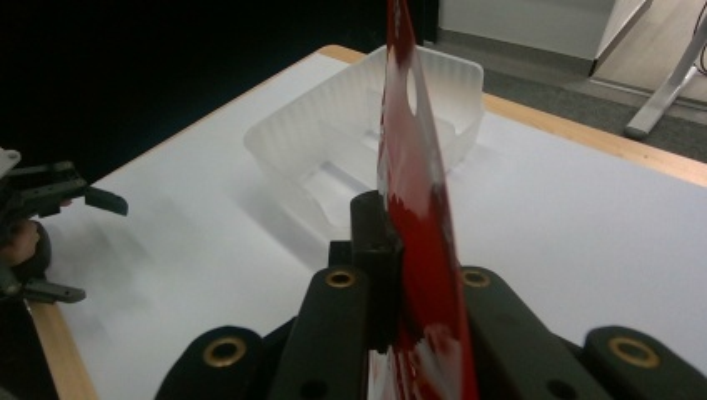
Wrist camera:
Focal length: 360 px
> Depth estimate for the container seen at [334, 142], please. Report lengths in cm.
40.4
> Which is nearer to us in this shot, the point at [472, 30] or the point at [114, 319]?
point at [114, 319]
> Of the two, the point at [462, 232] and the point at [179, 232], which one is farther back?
point at [179, 232]
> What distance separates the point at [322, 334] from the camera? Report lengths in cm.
5.7
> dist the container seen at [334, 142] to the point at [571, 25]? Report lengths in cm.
156.4
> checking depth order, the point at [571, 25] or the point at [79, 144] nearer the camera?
point at [79, 144]
